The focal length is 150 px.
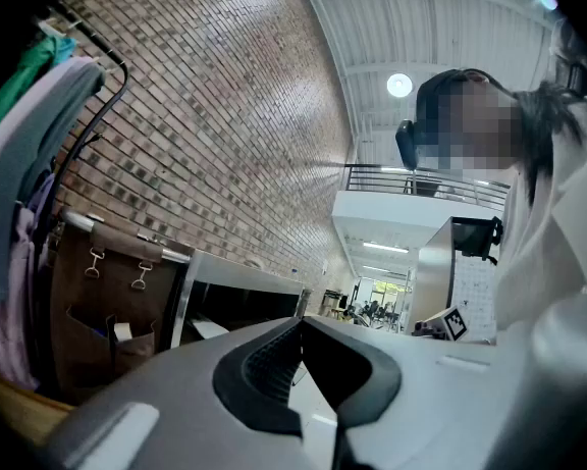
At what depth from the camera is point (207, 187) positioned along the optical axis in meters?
0.818

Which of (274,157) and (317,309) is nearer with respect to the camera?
(274,157)

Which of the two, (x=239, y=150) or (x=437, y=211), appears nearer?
(x=239, y=150)

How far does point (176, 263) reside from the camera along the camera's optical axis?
324mm

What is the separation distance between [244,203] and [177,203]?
0.470 metres

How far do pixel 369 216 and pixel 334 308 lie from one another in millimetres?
2228

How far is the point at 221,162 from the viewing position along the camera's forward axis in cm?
86.7

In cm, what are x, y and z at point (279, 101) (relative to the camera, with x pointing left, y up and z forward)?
(13.3, 125.4, 119.0)

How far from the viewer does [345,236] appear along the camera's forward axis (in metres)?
3.736

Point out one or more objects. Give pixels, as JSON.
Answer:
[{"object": "brown hanging organiser", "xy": [105, 308]}]

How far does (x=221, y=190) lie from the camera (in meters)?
0.908

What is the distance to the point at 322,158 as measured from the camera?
2.178 metres

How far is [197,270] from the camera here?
34.9cm

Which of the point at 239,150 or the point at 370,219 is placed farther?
the point at 370,219

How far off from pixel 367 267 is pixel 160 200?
5.302 metres

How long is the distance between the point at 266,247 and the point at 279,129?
1.095 m

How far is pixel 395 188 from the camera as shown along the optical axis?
9.068 feet

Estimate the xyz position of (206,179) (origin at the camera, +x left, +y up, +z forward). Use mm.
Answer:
(505, 323, 805)
